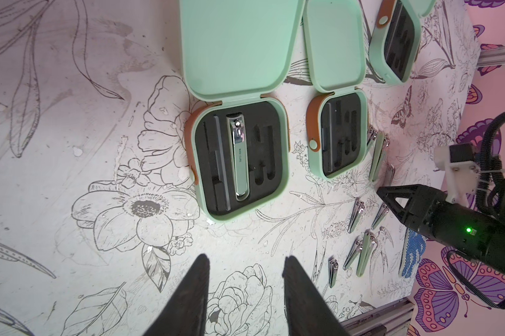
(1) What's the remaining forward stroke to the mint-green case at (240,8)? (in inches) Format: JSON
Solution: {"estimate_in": 4.7}
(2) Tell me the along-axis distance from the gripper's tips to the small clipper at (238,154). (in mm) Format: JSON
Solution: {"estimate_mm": 119}
